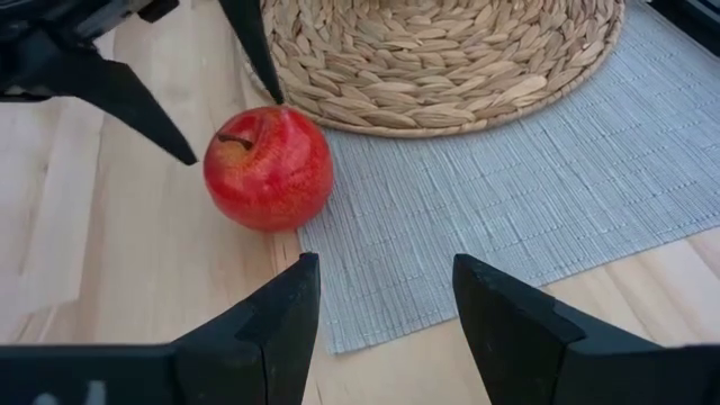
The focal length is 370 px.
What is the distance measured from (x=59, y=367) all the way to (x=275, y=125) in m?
0.189

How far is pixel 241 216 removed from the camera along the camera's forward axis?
21.2 cm

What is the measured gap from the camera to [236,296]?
24.0 cm

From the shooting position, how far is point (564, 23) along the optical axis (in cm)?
32.0

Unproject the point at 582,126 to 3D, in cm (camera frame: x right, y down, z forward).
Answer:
(17.1, -6.0, 27.6)

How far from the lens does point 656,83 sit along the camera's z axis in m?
0.289

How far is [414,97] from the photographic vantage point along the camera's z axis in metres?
0.295

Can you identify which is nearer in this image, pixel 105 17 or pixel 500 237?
pixel 105 17

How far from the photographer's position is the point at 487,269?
0.307ft

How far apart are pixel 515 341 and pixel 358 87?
270mm

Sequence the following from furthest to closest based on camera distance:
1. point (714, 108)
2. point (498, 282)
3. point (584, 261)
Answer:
point (714, 108) → point (584, 261) → point (498, 282)

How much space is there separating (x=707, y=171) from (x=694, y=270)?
78 mm

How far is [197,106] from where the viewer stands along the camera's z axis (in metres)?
0.340

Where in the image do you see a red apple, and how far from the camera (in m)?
(268, 169), 0.204 m

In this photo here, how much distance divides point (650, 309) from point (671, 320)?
0.010 m

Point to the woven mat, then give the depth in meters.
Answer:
(439, 56), 0.317 meters

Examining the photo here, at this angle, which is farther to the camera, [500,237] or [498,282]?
[500,237]

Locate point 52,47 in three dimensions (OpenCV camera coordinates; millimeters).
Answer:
(-138, -71, 164)

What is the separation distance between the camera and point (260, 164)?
0.669 ft
